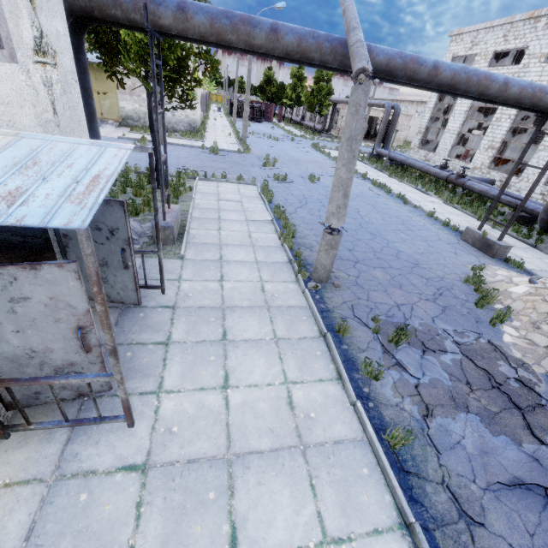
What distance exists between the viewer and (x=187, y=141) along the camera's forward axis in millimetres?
22672

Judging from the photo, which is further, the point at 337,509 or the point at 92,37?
the point at 92,37

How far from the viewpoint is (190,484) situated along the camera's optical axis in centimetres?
327

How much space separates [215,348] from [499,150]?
86.4 ft

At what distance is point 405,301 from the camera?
23.7ft

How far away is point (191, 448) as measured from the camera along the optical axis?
11.8 ft

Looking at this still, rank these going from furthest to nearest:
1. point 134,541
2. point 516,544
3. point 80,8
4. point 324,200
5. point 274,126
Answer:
point 274,126, point 324,200, point 80,8, point 516,544, point 134,541

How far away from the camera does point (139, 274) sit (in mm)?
6574

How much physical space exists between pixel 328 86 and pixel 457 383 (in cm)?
4594

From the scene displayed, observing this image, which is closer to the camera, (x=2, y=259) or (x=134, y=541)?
(x=134, y=541)

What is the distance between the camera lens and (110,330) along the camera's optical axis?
9.02ft

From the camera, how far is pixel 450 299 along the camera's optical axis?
767 cm

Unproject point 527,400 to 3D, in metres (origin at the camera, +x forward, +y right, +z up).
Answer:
(5.01, 4.64, -2.31)

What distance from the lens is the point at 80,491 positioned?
3061 millimetres

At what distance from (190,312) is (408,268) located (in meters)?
6.98

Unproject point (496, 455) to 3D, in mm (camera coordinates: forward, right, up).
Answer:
(4031, 3269, -2677)

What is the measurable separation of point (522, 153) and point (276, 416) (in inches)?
492

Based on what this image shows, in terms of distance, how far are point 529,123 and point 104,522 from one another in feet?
148

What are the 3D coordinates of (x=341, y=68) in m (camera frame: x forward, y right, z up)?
(6.63, 1.63, 4.96)

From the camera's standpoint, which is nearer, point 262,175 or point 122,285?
point 122,285

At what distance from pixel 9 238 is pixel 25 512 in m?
5.95

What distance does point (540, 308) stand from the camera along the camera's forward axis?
696cm

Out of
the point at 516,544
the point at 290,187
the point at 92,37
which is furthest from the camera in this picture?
the point at 290,187
